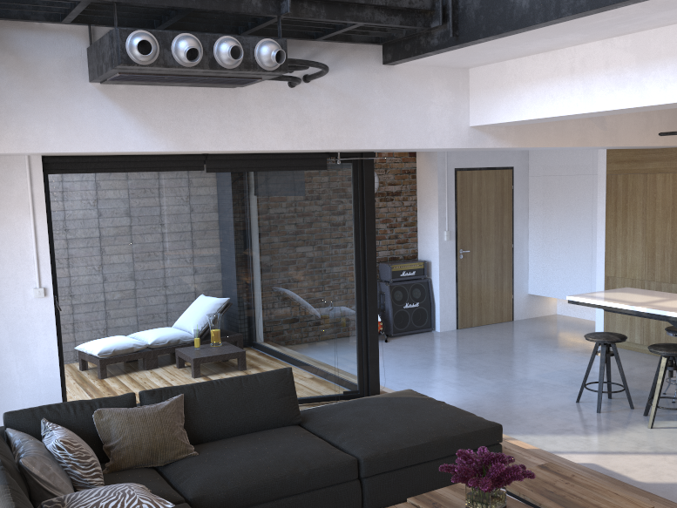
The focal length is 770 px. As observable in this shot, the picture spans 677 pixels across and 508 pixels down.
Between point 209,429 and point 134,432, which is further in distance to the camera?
point 209,429

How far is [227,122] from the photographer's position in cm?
519

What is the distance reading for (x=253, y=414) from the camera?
4546 mm

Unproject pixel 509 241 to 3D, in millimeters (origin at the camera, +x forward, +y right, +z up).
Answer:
(10587, 2339, 165)

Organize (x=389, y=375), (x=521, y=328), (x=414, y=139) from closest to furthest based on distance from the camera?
(x=414, y=139) < (x=389, y=375) < (x=521, y=328)

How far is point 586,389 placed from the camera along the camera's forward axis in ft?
23.7

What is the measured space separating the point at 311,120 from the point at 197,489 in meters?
2.77

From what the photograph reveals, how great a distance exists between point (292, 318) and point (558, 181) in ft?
17.3

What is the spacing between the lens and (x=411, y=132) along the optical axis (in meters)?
5.92

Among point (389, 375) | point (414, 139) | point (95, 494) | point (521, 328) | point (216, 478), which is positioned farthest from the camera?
point (521, 328)

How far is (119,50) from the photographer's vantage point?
162 inches

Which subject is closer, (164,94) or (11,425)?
(11,425)

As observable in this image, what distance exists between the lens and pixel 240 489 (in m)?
3.81

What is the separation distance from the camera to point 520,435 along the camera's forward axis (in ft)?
19.7

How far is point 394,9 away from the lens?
497cm

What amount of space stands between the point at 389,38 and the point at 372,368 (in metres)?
2.66

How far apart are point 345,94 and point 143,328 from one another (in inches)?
94.5

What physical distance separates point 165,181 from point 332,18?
202cm

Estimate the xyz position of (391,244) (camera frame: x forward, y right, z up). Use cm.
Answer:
(1021, 70, 12)

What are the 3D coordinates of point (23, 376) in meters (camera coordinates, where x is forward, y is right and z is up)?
(5.03, -2.06, -0.80)

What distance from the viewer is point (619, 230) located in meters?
8.72

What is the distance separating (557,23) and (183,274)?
3.35 m

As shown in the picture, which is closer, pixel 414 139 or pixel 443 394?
pixel 414 139
